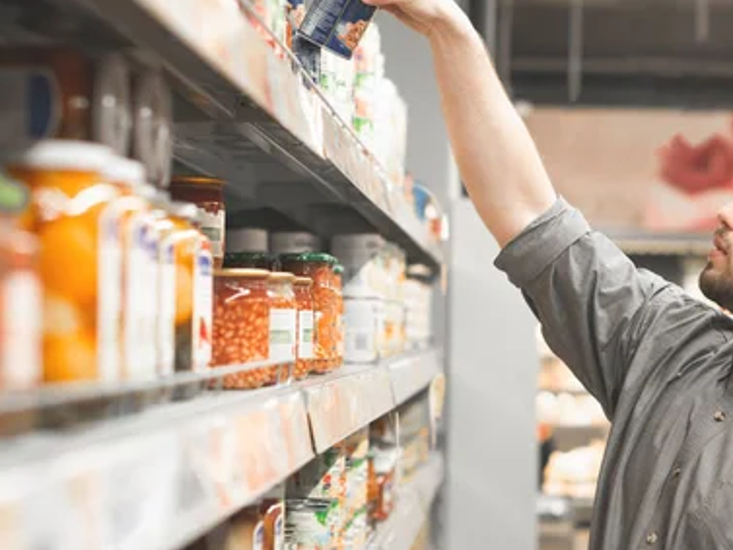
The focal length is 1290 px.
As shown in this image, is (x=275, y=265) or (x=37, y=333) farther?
(x=275, y=265)

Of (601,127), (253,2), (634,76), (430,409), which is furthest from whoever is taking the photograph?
(634,76)

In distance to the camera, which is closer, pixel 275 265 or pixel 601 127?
pixel 275 265

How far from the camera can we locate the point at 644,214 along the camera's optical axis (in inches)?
306

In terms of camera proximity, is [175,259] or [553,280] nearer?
[175,259]

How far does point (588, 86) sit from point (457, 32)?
951 cm

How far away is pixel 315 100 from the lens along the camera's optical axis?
5.63ft

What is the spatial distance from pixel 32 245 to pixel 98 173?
14cm

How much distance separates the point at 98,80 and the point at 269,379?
61 cm

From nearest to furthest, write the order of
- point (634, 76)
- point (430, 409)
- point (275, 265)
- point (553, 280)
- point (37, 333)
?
point (37, 333), point (275, 265), point (553, 280), point (430, 409), point (634, 76)

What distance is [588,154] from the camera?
801 centimetres

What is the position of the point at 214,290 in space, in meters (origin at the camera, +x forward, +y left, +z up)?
(1.55, 0.18, -0.02)

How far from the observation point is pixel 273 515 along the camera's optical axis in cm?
161

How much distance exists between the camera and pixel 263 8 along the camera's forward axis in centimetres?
157

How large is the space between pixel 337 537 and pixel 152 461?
130cm

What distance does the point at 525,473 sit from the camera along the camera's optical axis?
490 cm

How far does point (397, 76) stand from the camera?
4611 mm

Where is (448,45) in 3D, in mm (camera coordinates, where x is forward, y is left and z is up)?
(2207, -141, 395)

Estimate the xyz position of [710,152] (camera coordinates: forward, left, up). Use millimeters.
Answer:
(7762, -2100, 747)

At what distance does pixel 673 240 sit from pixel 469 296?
2755 millimetres

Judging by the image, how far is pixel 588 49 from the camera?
35.6 feet

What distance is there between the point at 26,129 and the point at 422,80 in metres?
3.63

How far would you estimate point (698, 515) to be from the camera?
80.2 inches
